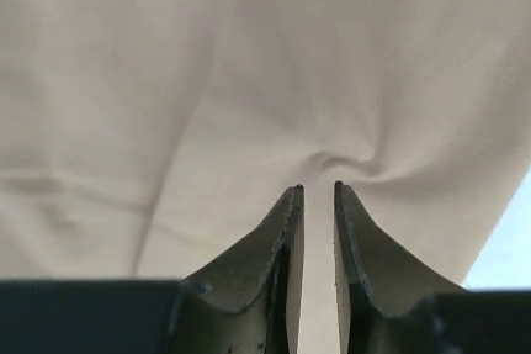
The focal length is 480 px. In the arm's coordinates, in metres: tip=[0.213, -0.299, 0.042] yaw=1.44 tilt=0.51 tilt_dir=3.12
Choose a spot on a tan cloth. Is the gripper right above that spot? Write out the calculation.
Tan cloth: at (194, 27)
Going straight down, the gripper lands at: (324, 152)
Gap right in the image ≈ -0.044 m
Gap up in the image ≈ 0.047 m
Image right, in the arm's axes = (cos(yaw), sin(yaw)) = (cos(1.44), sin(1.44)) = (0.130, 0.991)
Image up, in the arm's axes = (-sin(yaw), cos(yaw)) = (-0.991, 0.130)
Move = gap right · image right + gap up · image up = -0.044 · (0.130, 0.991) + 0.047 · (-0.991, 0.130) = (-0.052, -0.037) m
New position = tip + move = (0.213, -0.299) + (-0.052, -0.037) = (0.161, -0.336) m
Length of the move = √((-0.052)² + (-0.037)²) = 0.064 m
Lined up (within 0.02 m)? 0.064 ≥ 0.02, so no
